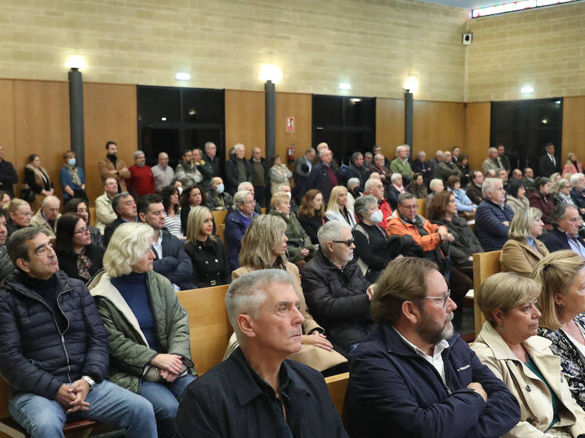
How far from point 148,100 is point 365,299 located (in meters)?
9.71

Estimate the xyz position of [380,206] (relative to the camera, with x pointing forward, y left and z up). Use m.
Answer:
(7.72, -0.90, 0.13)

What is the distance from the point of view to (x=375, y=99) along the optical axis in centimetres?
1648

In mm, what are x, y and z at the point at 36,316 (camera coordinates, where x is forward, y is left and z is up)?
(3198, 1133, -432)

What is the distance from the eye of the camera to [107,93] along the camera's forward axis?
1245cm

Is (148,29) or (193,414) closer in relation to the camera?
(193,414)

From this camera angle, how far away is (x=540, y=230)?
539 cm

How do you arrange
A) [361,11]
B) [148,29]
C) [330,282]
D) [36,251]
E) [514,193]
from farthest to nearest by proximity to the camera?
[361,11]
[148,29]
[514,193]
[330,282]
[36,251]

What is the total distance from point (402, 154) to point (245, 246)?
11435mm

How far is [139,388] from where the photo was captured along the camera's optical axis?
3.36 m

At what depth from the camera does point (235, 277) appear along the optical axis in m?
4.62

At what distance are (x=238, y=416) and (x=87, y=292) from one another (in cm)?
164

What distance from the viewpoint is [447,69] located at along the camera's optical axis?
18.0m

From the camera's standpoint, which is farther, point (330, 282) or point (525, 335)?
point (330, 282)

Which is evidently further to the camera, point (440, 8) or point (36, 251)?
point (440, 8)

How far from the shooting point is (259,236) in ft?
13.8

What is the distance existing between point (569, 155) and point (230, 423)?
1589 cm

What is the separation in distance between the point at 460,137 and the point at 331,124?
4236 mm

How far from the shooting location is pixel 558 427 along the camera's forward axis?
2752mm

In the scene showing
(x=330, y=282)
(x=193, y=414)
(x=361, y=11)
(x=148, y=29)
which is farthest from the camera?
(x=361, y=11)

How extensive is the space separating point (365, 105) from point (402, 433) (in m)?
14.6

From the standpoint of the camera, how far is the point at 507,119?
17.8 meters

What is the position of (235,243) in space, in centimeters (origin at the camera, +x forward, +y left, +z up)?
(622, 48, -21)
